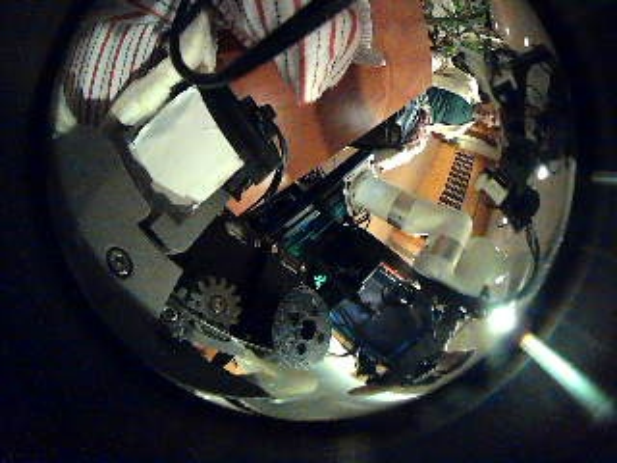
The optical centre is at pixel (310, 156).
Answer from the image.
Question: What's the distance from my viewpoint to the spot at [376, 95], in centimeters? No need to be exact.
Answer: The depth is 26 cm.

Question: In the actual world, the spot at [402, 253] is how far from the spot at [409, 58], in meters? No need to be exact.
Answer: Looks like 5.05 m.

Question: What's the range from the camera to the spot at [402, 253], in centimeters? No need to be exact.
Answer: It's roughly 336 cm from the lens.

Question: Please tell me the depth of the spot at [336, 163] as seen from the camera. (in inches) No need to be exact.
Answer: It's roughly 55 in from the lens.

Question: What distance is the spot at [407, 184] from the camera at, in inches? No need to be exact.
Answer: Estimated at 133 in.

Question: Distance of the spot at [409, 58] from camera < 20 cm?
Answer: No

